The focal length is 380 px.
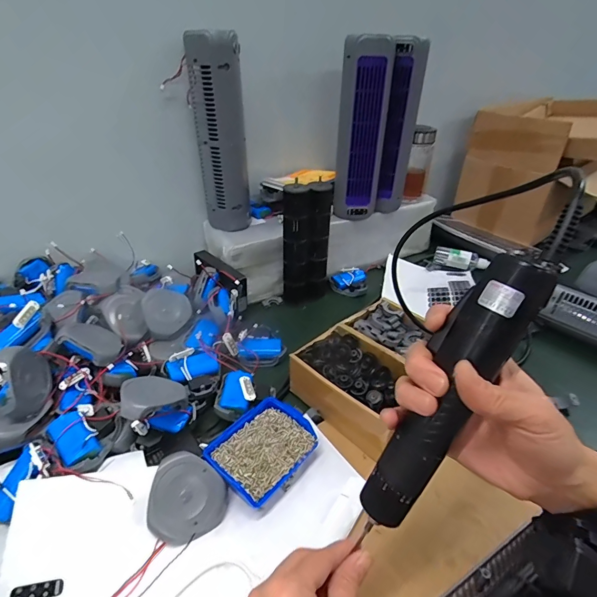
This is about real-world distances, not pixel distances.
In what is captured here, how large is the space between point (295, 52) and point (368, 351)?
2.045 feet

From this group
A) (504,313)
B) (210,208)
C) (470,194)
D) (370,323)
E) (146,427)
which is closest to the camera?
(504,313)

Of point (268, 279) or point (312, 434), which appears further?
point (268, 279)

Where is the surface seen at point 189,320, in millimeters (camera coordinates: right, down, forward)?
(-173, 35, 607)

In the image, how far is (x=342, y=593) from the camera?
257mm

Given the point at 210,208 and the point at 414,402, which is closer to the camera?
the point at 414,402

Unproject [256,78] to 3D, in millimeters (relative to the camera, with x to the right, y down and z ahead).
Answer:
(-92, -479, 831)

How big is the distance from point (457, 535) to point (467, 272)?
0.559m

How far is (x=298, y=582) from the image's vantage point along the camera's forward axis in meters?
0.235

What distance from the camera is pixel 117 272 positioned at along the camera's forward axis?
0.637 m

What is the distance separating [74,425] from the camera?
43.0 cm

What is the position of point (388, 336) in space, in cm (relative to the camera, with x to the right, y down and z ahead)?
(13.1, 5.6, 55.2)

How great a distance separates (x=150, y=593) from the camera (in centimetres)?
34.2

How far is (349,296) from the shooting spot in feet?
2.466

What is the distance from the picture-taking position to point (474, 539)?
38.4 cm

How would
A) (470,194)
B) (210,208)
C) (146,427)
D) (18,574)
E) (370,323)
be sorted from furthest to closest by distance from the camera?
1. (470,194)
2. (210,208)
3. (370,323)
4. (146,427)
5. (18,574)

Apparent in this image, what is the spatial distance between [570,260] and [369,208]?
0.546 metres

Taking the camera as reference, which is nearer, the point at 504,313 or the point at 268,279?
the point at 504,313

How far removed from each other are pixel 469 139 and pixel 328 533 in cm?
94.3

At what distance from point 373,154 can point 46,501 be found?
67.8cm

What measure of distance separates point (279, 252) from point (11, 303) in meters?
0.414

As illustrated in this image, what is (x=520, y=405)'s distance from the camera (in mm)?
217

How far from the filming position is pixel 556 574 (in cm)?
23.1
